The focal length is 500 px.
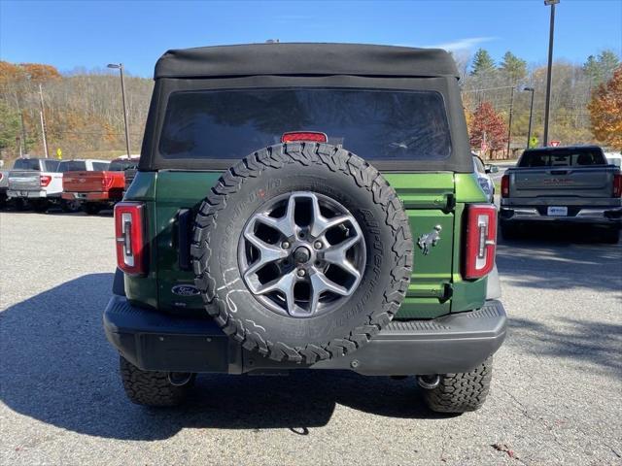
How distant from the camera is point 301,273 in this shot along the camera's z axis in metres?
2.35

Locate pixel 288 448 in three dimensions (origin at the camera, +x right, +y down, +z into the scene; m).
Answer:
(-0.13, 1.22, 2.85)

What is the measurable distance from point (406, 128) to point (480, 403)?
174cm

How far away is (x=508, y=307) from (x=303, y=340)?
401cm

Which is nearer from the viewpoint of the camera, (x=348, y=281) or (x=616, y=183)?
(x=348, y=281)

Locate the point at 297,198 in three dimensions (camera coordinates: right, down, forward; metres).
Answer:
(-0.06, -0.16, 2.34)

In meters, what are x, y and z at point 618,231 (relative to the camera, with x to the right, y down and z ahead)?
(5.96, -0.03, 9.77)

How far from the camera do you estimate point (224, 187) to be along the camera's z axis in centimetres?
233

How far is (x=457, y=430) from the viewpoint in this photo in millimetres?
3053

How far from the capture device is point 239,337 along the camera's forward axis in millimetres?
2320

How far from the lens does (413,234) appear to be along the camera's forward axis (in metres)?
2.63

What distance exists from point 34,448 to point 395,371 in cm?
208

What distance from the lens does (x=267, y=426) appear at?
3109 mm

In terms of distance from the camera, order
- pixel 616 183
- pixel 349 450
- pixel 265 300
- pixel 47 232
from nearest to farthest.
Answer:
1. pixel 265 300
2. pixel 349 450
3. pixel 616 183
4. pixel 47 232

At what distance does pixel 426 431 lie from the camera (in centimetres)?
304

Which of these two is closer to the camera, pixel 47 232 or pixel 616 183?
pixel 616 183

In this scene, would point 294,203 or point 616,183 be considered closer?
point 294,203

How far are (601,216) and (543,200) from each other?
0.99 m

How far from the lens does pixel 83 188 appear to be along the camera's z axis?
14766mm

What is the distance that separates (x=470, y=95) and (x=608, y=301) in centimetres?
7600

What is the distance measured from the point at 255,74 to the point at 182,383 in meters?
1.87

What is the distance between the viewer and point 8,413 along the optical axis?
10.7ft

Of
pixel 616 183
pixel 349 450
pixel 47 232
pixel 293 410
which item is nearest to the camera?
pixel 349 450
